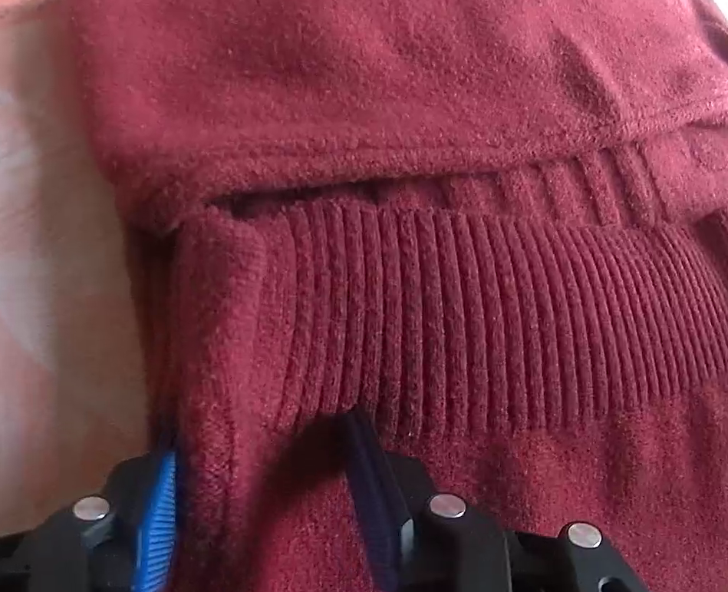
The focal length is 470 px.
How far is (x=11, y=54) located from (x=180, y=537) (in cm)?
23.3

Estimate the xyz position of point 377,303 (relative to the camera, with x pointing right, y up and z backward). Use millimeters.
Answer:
(4, -2, -132)

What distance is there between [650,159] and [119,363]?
24.9 cm

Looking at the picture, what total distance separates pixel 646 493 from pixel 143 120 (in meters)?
0.214

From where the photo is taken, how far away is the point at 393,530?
75mm

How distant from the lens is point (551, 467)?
0.130 m

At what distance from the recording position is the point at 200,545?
9.9 centimetres

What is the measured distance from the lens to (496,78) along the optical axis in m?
0.174

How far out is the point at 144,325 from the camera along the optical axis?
0.135m

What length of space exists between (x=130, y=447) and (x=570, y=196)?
0.601 ft

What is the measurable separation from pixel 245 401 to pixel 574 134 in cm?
16.3

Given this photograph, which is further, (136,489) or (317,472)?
(317,472)

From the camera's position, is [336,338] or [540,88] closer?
[336,338]

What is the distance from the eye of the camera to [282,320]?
123mm

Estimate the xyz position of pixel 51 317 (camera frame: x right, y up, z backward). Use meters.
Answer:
(-0.102, -0.007, -0.130)

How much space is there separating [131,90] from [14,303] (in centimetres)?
8.8

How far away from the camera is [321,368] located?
0.404 ft

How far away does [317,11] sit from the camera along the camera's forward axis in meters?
0.163

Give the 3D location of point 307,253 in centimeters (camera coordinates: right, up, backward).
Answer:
(-1.6, 1.2, -13.2)

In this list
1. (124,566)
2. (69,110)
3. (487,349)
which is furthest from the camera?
(69,110)

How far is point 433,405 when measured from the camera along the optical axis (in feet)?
0.421

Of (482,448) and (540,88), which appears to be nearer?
(482,448)

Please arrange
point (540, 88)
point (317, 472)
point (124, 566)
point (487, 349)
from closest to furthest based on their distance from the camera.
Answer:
point (124, 566) → point (317, 472) → point (487, 349) → point (540, 88)
